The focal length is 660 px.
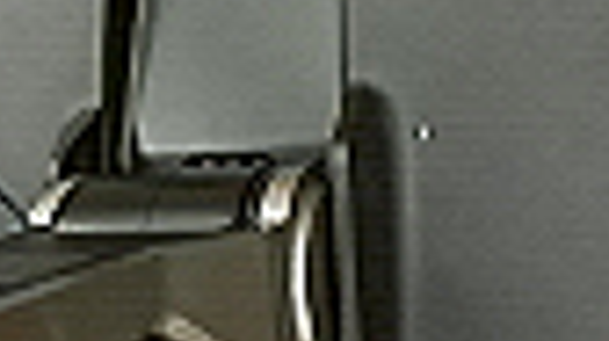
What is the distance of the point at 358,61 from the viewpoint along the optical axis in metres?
0.420

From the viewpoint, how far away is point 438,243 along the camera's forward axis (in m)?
0.395

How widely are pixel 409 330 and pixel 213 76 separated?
0.759ft

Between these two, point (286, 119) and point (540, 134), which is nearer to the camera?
point (540, 134)

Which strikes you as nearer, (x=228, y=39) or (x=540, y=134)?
(x=540, y=134)

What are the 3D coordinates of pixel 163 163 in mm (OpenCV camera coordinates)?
(-105, -6, 496)

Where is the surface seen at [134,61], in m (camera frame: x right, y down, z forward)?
(-0.133, -0.086, 0.512)

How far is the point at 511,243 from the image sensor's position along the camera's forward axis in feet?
1.261

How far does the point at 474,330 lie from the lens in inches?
15.19

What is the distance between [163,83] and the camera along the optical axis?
507 mm

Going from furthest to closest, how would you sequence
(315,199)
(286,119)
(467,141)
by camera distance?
1. (286,119)
2. (467,141)
3. (315,199)

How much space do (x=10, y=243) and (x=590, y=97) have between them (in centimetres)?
32.0

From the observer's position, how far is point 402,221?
1.320 feet

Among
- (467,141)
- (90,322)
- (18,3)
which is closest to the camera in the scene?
(90,322)

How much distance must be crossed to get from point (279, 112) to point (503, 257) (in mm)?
183

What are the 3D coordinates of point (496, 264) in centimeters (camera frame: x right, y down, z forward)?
(11.2, 5.4, 38.6)

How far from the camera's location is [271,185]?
354mm

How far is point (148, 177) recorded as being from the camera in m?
0.383

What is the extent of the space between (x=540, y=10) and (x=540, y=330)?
7.37 inches

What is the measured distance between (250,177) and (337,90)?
119 mm

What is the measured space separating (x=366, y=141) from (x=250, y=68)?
11.9 centimetres

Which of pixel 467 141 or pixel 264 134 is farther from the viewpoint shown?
pixel 264 134

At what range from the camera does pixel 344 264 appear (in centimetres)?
37.2
